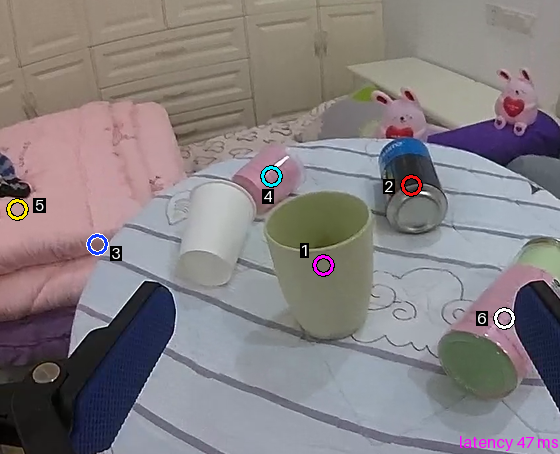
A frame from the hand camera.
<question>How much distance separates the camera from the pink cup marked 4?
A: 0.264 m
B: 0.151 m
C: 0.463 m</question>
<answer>C</answer>
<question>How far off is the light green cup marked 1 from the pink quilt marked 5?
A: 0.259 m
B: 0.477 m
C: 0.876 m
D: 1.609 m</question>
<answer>C</answer>
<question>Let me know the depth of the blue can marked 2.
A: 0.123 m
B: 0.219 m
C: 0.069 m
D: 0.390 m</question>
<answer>D</answer>
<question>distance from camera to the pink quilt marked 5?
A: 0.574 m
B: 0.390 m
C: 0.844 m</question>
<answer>C</answer>
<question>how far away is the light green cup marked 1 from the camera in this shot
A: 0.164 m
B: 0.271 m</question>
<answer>B</answer>
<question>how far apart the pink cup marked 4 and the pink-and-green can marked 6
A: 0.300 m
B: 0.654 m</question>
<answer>A</answer>
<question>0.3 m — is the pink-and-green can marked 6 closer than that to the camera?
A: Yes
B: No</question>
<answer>A</answer>
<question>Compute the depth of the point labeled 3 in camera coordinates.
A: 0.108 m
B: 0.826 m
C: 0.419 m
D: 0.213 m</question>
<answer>B</answer>
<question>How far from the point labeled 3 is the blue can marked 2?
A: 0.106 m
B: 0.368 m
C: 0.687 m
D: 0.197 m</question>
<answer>C</answer>
